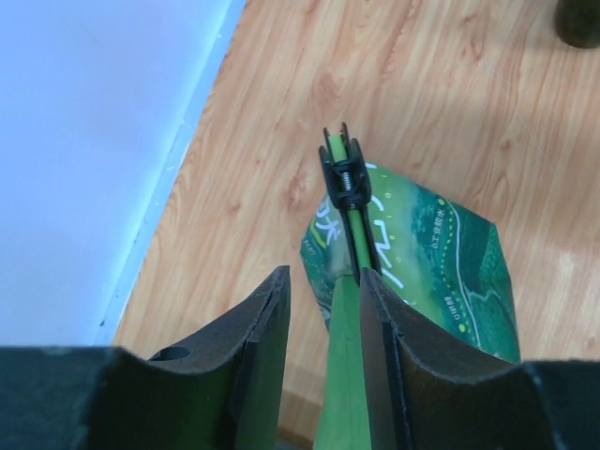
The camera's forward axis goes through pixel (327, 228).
Vector, fingertips to the black clip, camera axes x right, y down, z forward, cm.
(1.1, -4.3, 5.4)

Give the coordinates of the dark bottle relative to where the fingertips meet when the gripper is closed, in cm, camera axes x right, y down, z forward.
(22.8, -19.5, 19.3)

